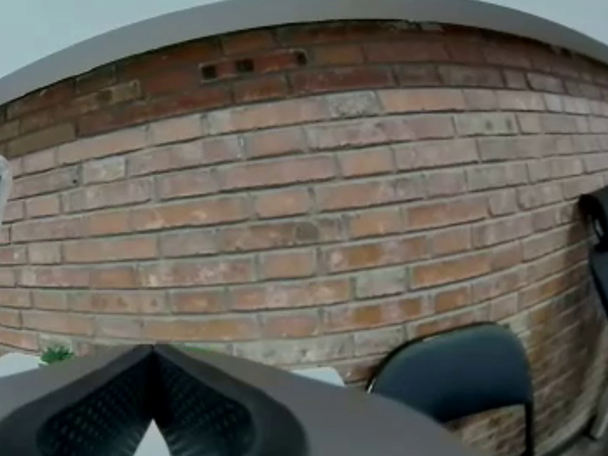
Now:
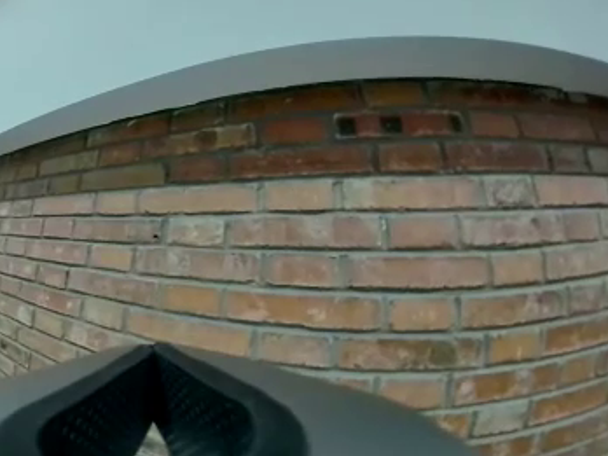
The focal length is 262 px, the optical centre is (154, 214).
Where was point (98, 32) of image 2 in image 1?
[4, 18]
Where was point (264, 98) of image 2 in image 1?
[145, 59]
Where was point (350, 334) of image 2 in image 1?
[227, 225]
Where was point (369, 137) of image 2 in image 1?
[227, 78]
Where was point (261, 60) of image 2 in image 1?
[131, 31]
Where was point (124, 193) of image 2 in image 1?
[45, 151]
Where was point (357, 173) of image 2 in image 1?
[218, 107]
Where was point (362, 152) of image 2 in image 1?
[221, 91]
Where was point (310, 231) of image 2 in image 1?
[187, 154]
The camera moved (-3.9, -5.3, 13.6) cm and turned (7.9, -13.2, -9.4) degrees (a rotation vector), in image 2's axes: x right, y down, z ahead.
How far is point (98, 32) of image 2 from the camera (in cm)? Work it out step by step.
Match in image 1: (4, 18)
Lens distortion: too large to triangulate
Depth ~ 49.0 cm
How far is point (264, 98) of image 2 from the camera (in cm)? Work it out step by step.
Match in image 1: (145, 59)
Lens distortion: too large to triangulate
Depth ~ 43.4 cm
